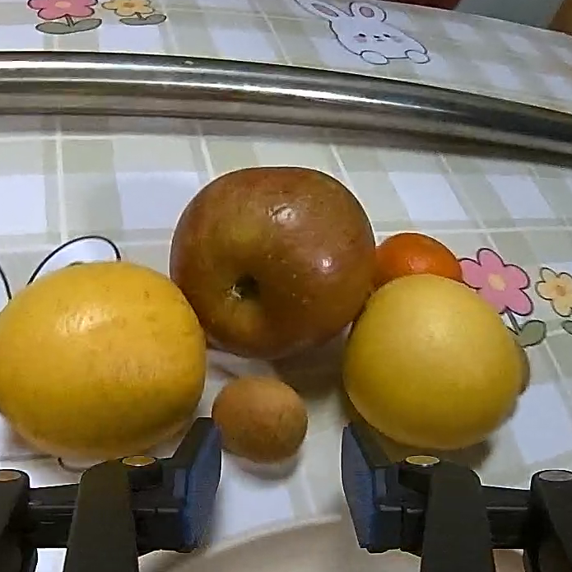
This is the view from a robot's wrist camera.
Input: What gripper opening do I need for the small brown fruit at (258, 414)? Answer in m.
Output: Just about 0.029 m.
